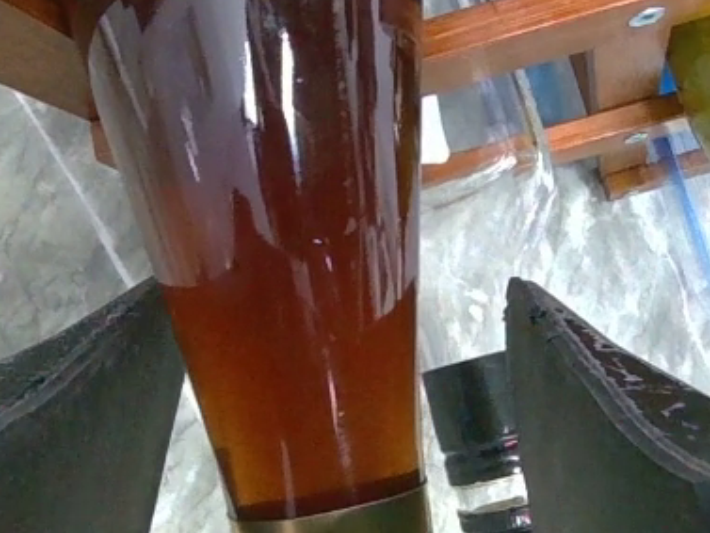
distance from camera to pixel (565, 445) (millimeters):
101
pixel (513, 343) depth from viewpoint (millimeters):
141
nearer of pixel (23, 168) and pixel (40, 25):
pixel (40, 25)
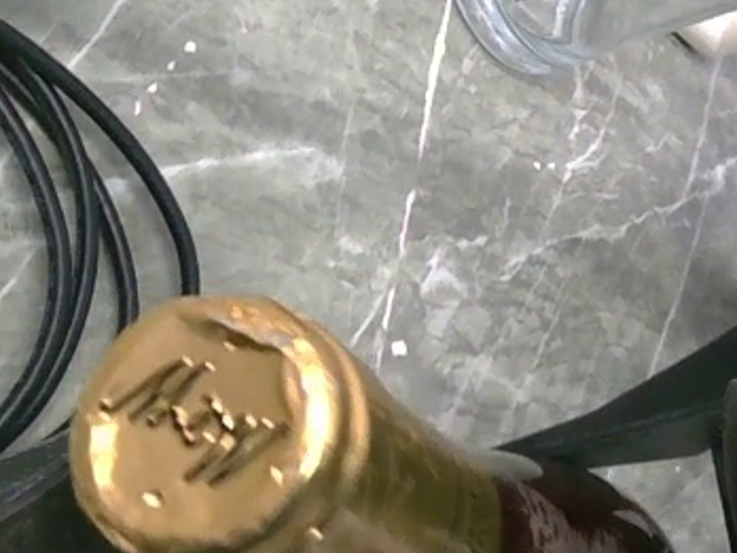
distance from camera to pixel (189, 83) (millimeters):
303
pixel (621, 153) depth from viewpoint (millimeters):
460
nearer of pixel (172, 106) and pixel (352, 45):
pixel (172, 106)
